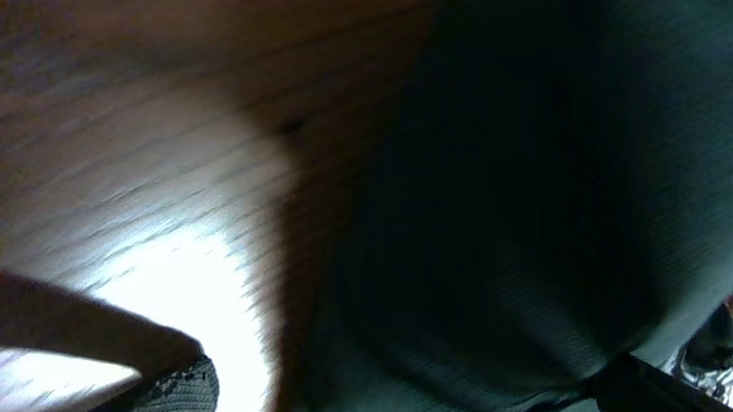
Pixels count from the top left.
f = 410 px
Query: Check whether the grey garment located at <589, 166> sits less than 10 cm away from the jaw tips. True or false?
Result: true
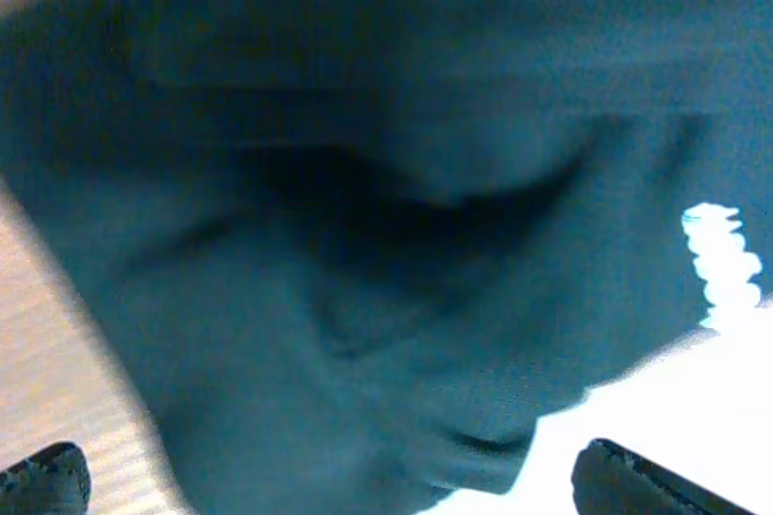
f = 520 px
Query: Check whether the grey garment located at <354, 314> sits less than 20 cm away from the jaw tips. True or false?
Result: true
